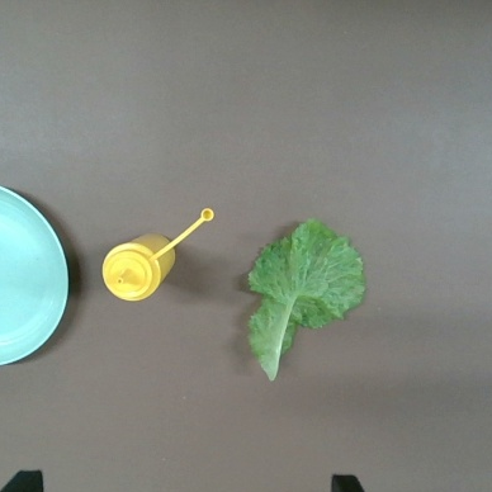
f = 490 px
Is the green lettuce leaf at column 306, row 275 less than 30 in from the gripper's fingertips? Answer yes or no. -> Yes
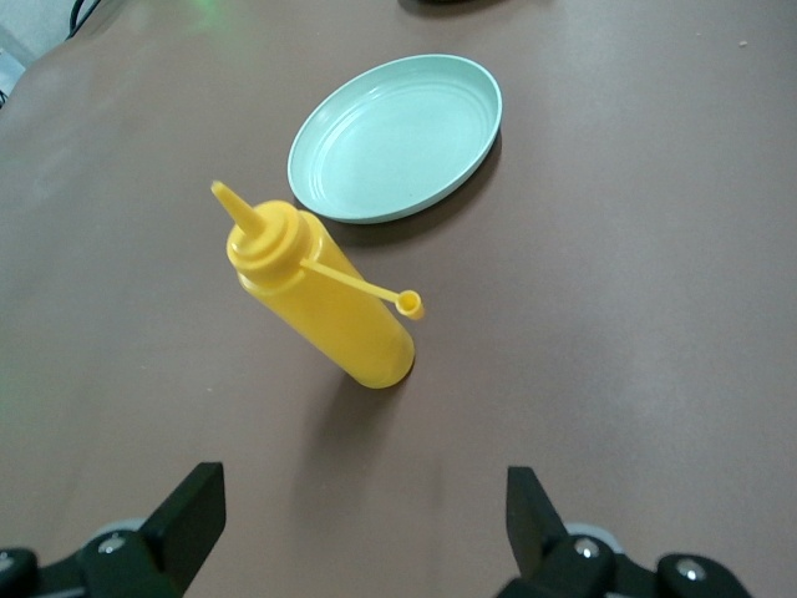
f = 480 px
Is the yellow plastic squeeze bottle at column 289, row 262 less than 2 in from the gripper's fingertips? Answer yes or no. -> No
